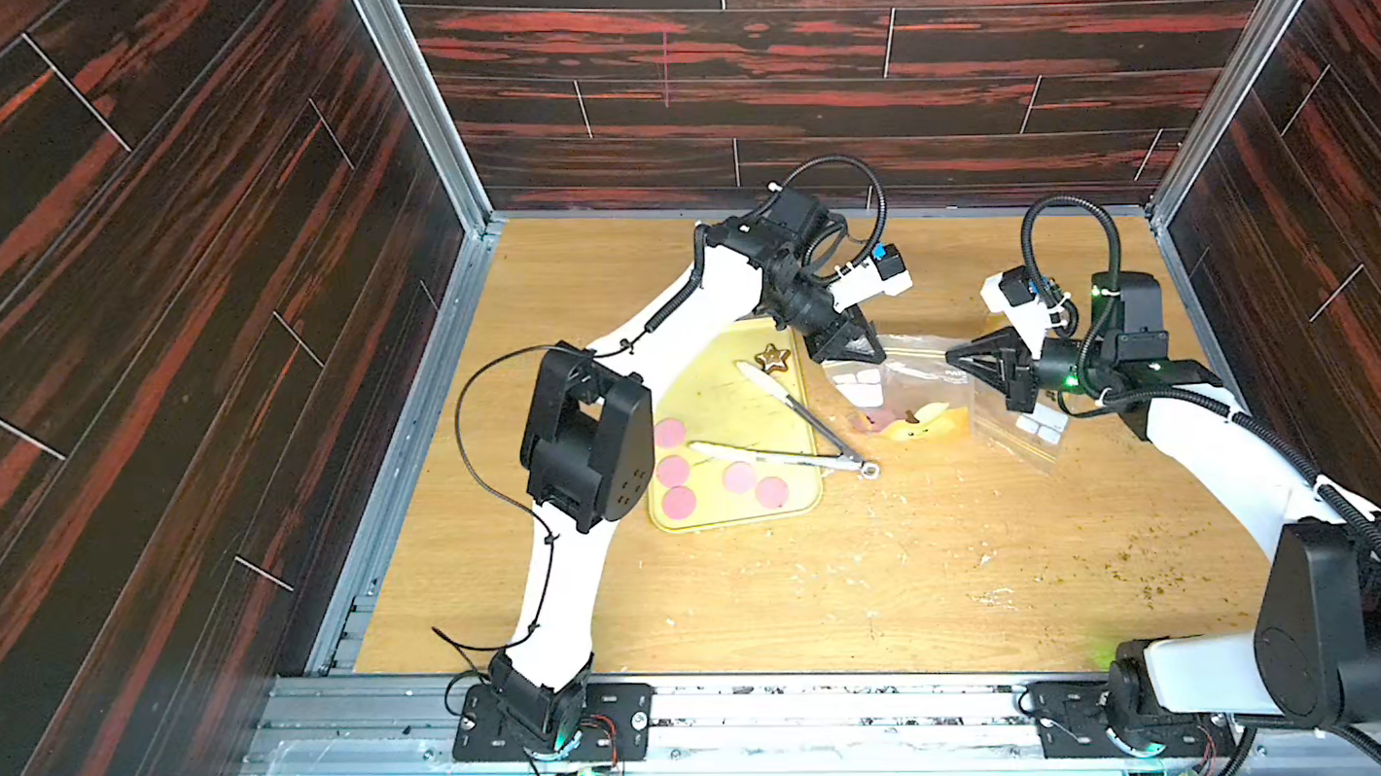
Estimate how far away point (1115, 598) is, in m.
0.836
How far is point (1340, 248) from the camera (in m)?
0.844
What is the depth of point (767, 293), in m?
0.694
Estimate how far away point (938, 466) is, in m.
0.928
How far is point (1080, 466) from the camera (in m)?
0.935
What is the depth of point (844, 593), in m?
0.838
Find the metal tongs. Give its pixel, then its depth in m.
(840, 458), 0.910 m
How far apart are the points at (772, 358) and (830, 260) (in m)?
0.293
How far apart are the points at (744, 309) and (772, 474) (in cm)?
34.0
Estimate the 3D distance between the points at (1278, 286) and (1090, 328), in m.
0.445
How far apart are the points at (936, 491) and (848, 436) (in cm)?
13.2
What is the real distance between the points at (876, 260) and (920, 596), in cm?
40.2
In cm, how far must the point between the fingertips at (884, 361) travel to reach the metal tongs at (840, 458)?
15.3
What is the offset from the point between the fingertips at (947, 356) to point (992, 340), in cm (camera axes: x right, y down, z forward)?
3.9, -2.1, -4.2
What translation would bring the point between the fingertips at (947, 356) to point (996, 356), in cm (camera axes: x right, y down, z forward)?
4.0, -0.6, -5.6
